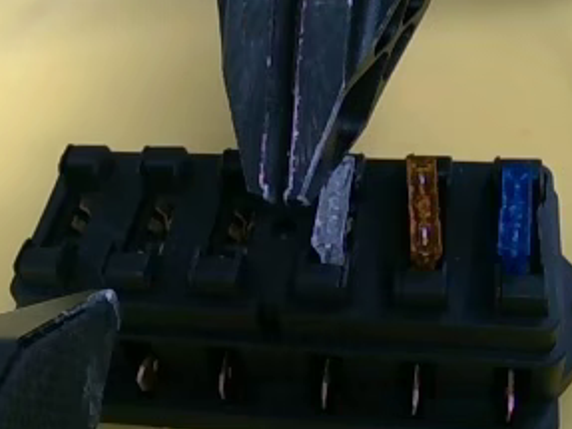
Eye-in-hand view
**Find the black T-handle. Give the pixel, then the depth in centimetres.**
No black T-handle visible

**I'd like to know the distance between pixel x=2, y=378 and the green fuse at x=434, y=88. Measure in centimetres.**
Green fuse not found

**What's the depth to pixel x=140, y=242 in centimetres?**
13.8

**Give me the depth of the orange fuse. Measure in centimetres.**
12.6

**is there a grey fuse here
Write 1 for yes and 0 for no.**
1

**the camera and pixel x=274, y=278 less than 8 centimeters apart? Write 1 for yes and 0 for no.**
0

